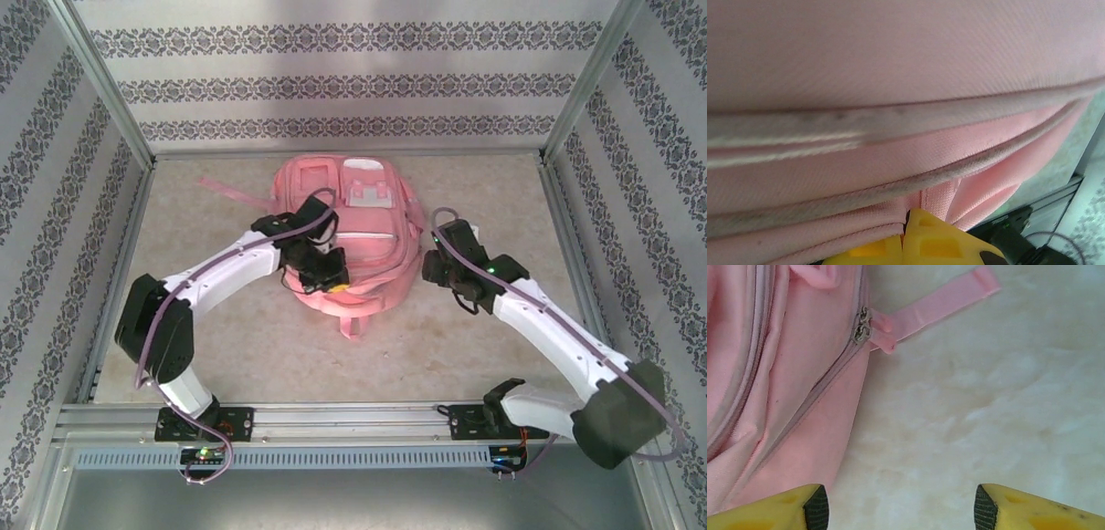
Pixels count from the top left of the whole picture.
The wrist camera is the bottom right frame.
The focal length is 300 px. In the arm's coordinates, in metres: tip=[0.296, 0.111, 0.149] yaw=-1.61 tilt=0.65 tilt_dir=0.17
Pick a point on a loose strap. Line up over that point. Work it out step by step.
Loose strap: at (942, 309)
Where the gripper would land: (929, 464)
Gap right in the image ~ 0.014 m
Gap up in the image ~ 0.128 m
Image right, in the arm's axes = (cos(yaw), sin(yaw)) = (cos(-1.61), sin(-1.61)) = (-0.039, -0.999)
Image up, in the arm's axes = (-sin(yaw), cos(yaw)) = (0.999, -0.039)
Move = gap right * image right + gap up * image up = 0.014 * (-0.039, -0.999) + 0.128 * (0.999, -0.039) = (0.127, -0.019) m
Target = tip + move = (0.296, 0.111) + (0.127, -0.019) = (0.423, 0.092) m
Distance to move = sqrt(0.127**2 + (-0.019)**2) = 0.128 m
Lined up before the move (within 0.02 m)? 0.128 >= 0.02, so no
